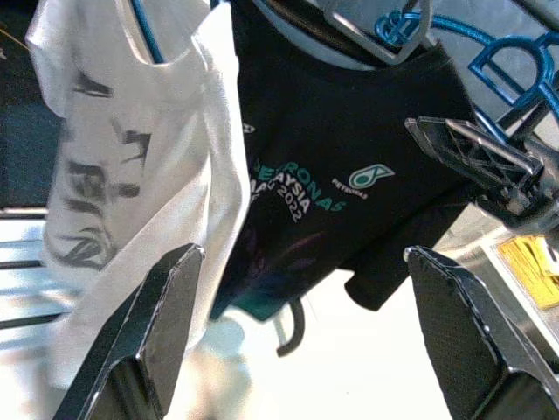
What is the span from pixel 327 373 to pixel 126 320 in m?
0.92

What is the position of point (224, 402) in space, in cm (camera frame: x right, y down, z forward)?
(-12.7, 43.5, 78.2)

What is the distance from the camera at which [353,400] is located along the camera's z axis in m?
0.88

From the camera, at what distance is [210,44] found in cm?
20.9

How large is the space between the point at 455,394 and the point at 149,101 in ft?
0.83

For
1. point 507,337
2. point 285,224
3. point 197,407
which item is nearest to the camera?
point 507,337

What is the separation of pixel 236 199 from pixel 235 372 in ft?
2.28

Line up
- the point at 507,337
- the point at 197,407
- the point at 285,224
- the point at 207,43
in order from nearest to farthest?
the point at 507,337 → the point at 207,43 → the point at 285,224 → the point at 197,407

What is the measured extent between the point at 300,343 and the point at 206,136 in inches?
29.40

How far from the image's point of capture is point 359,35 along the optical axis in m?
0.29

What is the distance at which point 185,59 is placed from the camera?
219mm

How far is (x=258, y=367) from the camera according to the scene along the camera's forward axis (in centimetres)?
83.7

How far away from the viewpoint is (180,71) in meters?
0.23

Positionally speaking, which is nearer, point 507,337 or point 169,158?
point 507,337

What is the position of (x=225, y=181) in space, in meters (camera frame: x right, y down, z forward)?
(-0.038, -0.018, 0.240)

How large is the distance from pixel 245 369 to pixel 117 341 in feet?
2.74

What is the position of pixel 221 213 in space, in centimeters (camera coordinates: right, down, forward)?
(-4.3, 0.4, 25.0)

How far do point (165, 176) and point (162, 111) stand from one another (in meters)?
0.05

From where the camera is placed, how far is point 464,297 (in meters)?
0.08

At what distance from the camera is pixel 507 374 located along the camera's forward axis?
65 millimetres

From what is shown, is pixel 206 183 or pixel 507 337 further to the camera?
pixel 206 183

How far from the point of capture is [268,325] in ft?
2.91

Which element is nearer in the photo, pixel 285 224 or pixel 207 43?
pixel 207 43
